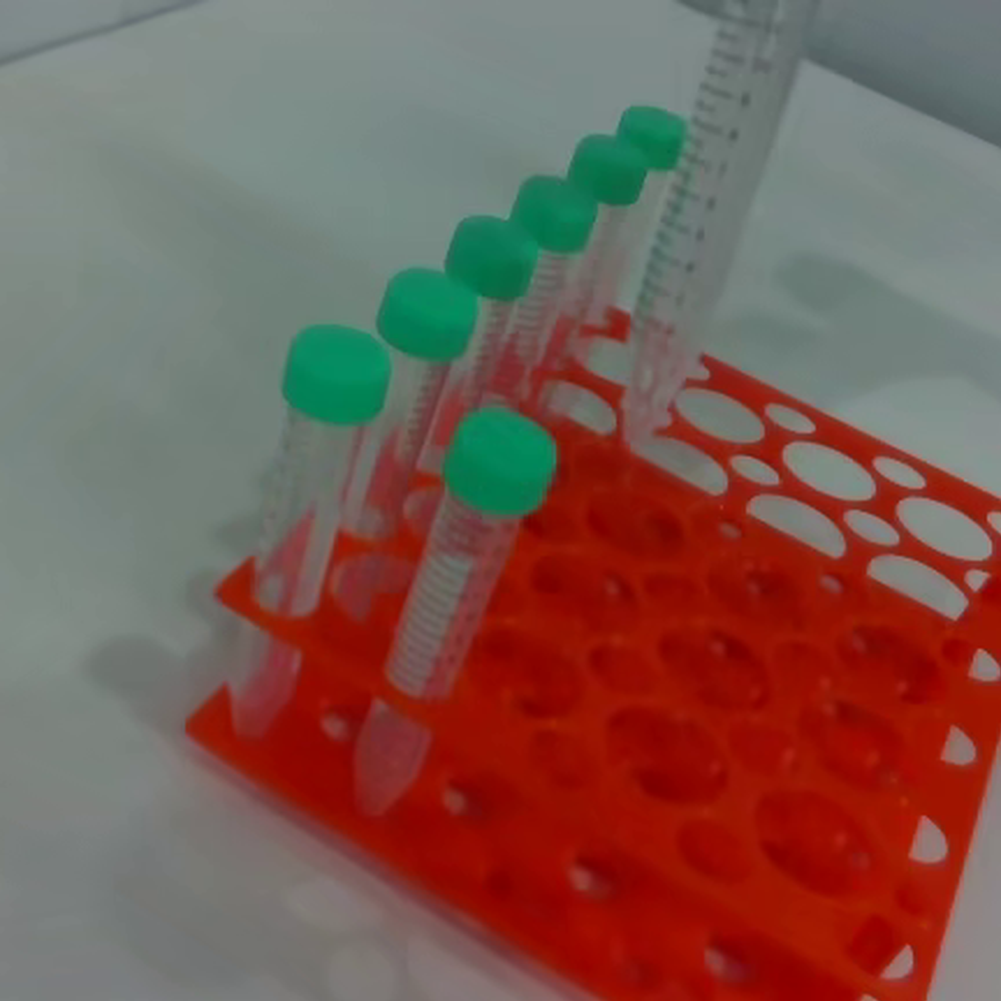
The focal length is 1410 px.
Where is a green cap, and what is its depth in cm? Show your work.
Position in the image: (503, 452)
Edges: (453, 444), (550, 483)
Size in pixels = sqrt((550 - 453)^2 + (483 - 444)^2) = 105 px
Actual size: about 1.9 cm
Depth = focal length * actual size / size in pixels = 1410 * 1.9 / 105 = 25.5 cm
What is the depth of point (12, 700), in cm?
33.6
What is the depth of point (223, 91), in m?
0.626
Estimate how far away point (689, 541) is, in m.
0.382
